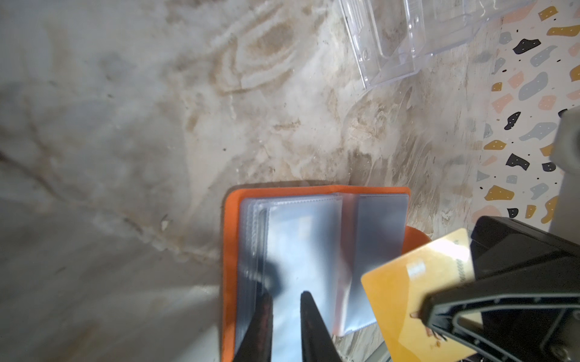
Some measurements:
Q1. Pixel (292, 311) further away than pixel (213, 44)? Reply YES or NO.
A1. YES

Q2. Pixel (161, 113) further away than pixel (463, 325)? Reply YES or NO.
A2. NO

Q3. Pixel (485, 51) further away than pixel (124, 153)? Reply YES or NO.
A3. YES

